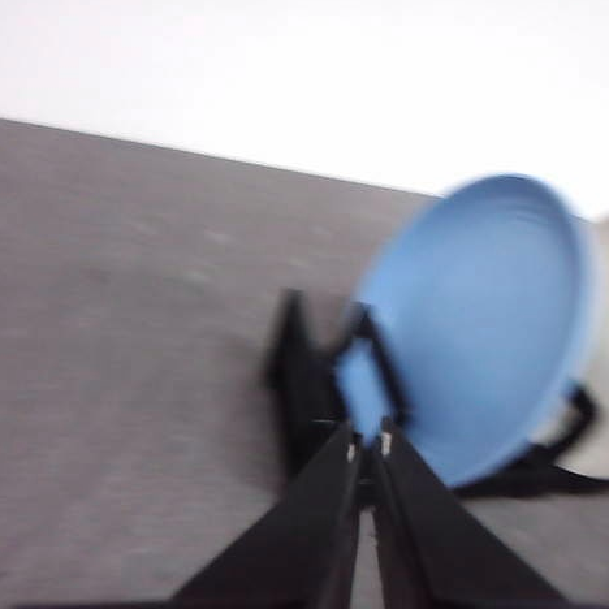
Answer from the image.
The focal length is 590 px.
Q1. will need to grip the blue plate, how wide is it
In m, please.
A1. 0.16

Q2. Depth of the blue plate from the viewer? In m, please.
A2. 0.39

